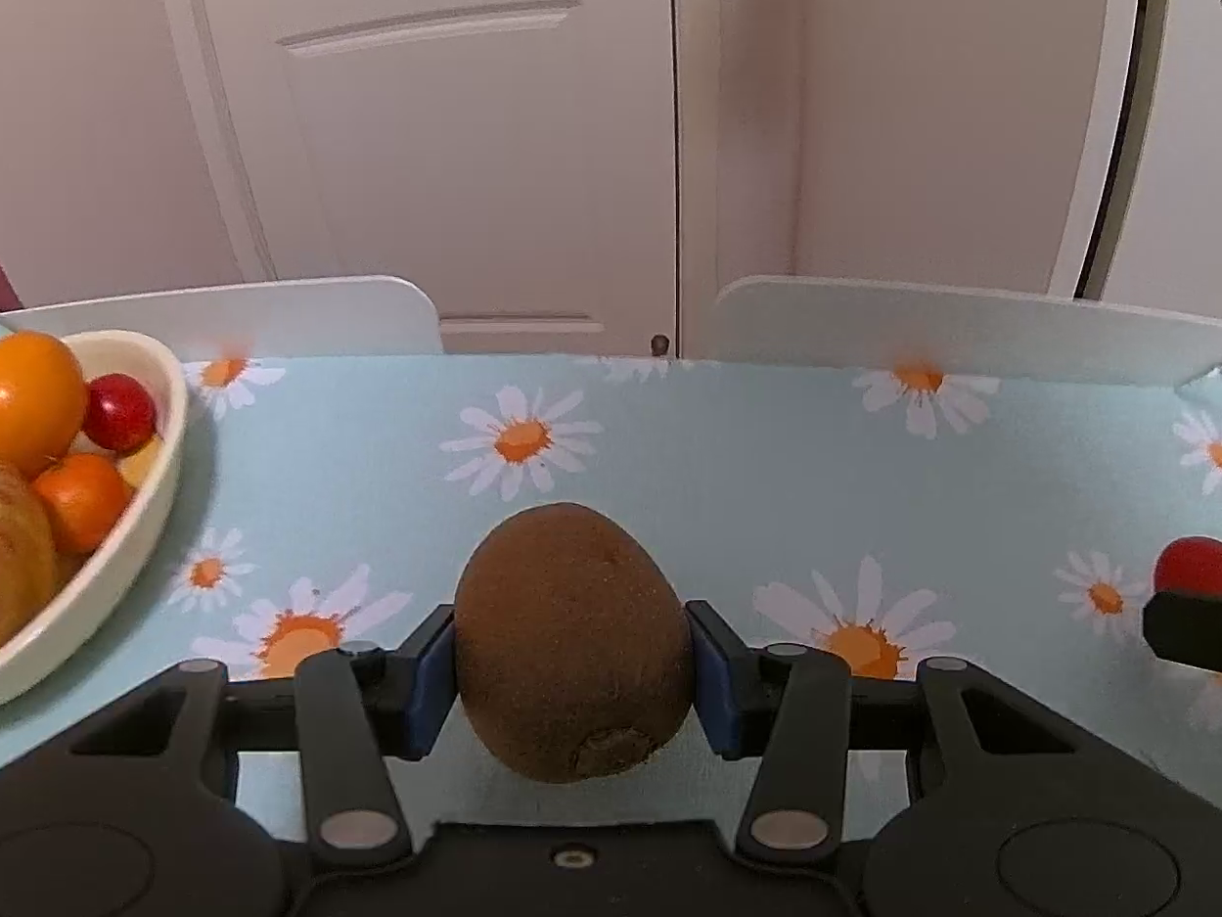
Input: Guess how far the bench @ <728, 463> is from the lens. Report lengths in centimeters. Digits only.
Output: 23.3
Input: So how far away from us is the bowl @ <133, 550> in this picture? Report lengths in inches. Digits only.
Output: 7.5
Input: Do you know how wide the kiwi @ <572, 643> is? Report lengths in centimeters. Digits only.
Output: 4.4
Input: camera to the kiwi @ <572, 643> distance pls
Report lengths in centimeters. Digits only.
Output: 12.4
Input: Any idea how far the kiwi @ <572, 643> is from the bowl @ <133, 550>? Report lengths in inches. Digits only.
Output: 5.8
